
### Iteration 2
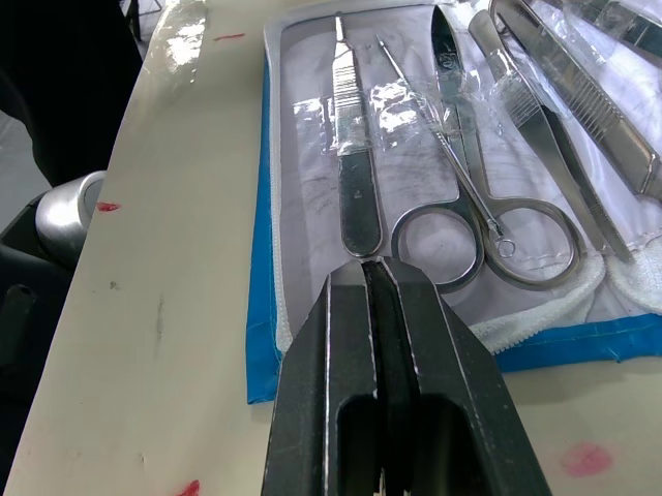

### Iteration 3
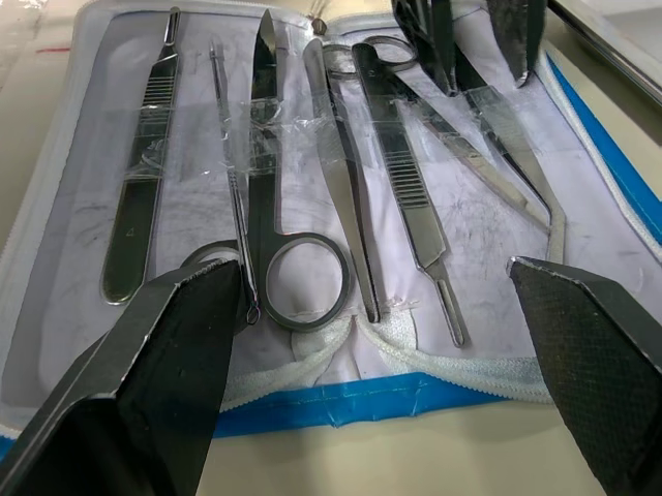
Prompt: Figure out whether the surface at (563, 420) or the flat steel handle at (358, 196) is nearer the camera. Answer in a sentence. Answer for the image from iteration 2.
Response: Depth-wise, of the flat steel handle at (358, 196) and the surface at (563, 420), the nearer is the surface at (563, 420).

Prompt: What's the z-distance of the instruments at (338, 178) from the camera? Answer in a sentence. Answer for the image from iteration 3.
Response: The camera is separated from the instruments at (338, 178) by 124mm.

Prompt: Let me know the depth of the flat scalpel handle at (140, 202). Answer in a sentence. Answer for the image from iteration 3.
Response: The flat scalpel handle at (140, 202) sits 117mm from the camera.

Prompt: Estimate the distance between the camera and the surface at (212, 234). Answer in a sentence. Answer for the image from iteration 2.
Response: The distance between the lens and the surface at (212, 234) is 135mm.

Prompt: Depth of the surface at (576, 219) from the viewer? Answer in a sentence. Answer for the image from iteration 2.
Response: Seen from the camera, the surface at (576, 219) lies at a depth of 113mm.

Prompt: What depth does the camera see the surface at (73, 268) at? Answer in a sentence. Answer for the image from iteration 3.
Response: The range from the camera to the surface at (73, 268) is 104mm.

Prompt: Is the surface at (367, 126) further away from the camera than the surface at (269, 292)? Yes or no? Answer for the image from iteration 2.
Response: Yes

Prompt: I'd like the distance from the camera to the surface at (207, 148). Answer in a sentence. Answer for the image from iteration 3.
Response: The surface at (207, 148) has a depth from the camera of 131mm.

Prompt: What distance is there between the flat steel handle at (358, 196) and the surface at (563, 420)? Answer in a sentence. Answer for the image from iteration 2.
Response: distance from the flat steel handle at (358, 196) to the surface at (563, 420) is roughly 76mm

